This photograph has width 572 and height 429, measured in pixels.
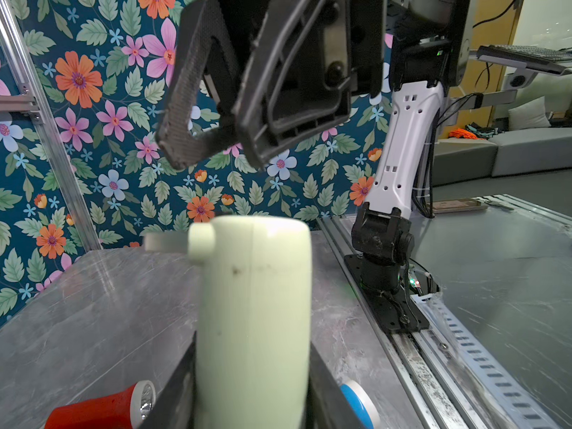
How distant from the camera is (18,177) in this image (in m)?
0.491

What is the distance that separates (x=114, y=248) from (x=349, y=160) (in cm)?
77.0

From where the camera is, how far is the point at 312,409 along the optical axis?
73 mm

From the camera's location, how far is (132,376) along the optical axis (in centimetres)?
33.9

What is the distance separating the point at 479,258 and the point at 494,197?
0.414 m

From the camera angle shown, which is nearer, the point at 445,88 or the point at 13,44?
the point at 445,88

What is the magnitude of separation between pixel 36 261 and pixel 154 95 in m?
0.491

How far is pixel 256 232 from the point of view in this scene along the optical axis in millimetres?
64

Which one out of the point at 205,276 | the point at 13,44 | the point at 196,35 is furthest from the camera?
the point at 13,44

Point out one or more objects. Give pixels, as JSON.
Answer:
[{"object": "plug", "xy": [199, 242]}, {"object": "flashlight", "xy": [100, 410]}]

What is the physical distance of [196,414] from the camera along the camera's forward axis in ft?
0.226

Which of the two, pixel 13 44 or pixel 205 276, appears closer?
pixel 205 276

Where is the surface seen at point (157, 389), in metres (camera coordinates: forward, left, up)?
(0.322, 0.185, -0.236)

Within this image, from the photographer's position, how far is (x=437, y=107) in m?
0.389

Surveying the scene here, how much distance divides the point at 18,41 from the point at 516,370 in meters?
1.094

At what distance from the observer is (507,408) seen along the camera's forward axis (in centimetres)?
31.3

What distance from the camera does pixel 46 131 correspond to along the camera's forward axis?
54.9 cm

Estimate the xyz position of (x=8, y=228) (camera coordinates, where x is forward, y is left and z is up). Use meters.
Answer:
(0.459, 0.624, -0.029)
